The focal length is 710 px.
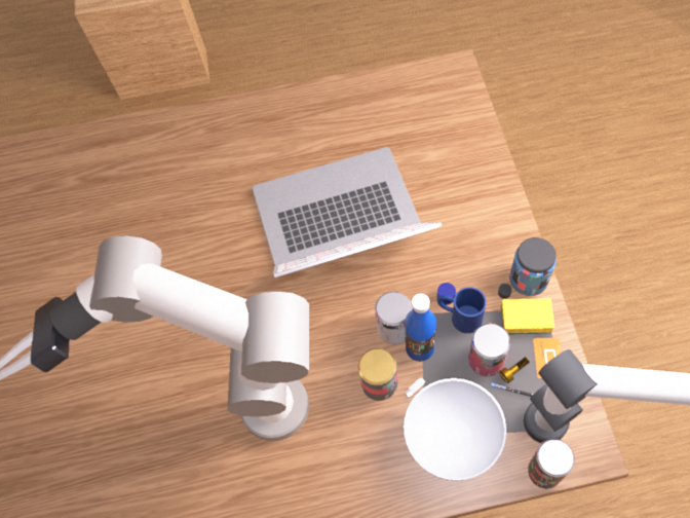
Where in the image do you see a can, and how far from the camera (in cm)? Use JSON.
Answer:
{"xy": [550, 464], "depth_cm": 122.1}

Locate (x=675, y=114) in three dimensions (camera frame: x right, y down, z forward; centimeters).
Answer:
(117.2, -51.3, 245.3)

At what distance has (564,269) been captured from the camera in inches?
86.88

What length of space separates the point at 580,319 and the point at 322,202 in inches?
37.71

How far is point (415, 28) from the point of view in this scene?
2747 millimetres

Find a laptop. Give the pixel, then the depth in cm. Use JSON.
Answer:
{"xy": [336, 211], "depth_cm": 163.4}

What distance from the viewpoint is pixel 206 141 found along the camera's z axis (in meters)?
1.78

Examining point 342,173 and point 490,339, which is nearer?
point 490,339

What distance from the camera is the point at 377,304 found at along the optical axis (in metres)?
1.41

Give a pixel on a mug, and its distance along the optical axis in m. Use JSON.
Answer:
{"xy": [467, 305], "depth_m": 1.503}

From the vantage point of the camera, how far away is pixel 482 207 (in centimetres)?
162.1

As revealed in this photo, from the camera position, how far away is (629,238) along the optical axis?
223.7cm

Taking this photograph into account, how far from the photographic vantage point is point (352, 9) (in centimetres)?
282.0

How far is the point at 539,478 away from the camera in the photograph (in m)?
1.27

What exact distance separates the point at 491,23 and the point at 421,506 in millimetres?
2014

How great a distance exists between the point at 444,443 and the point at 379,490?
153mm

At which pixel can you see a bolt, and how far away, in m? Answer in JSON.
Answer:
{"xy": [512, 370], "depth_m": 1.408}

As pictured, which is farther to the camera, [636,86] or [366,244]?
[636,86]

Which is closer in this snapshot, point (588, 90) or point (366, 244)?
point (366, 244)

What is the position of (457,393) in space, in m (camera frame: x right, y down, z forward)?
(0.221, 0.263, 1.382)

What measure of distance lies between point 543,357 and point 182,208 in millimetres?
888
